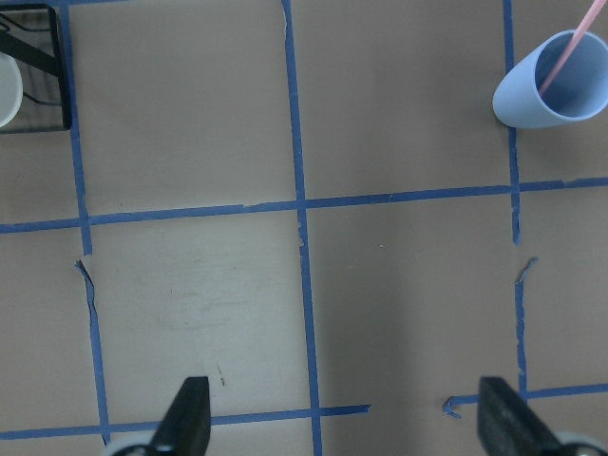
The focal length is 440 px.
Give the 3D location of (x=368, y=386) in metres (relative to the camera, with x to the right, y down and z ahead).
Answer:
(0.071, 0.179, 0.505)

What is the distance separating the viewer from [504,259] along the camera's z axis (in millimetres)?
499

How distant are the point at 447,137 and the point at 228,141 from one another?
0.797ft

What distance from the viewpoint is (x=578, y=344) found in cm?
50.6

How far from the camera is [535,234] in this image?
0.498m

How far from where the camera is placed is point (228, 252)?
493 millimetres

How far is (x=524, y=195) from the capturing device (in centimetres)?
49.5

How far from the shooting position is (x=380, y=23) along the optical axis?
0.480 meters

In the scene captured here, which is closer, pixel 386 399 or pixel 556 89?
pixel 556 89

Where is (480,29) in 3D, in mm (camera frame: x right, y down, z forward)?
(191, -220, 483)

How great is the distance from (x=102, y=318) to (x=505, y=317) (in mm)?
457

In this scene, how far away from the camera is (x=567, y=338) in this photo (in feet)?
1.659

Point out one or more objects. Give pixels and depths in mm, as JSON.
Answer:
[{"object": "cup", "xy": [551, 86], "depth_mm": 464}]

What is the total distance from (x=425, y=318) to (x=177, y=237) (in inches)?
11.59

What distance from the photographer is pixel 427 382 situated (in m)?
0.506

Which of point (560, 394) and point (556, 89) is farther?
point (560, 394)

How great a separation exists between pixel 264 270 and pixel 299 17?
0.917 ft
